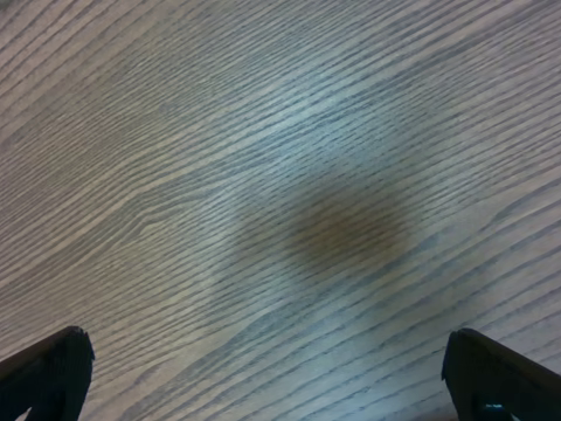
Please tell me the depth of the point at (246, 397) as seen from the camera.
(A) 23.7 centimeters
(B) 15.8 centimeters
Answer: A
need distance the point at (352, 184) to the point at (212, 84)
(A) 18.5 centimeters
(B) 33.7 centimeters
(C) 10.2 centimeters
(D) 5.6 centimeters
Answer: C
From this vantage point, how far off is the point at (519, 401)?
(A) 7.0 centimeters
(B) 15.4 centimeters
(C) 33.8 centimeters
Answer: A
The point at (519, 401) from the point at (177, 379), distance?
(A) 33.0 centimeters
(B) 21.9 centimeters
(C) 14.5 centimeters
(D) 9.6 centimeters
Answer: B
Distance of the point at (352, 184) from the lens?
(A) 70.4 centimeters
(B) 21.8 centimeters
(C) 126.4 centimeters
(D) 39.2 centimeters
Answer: B
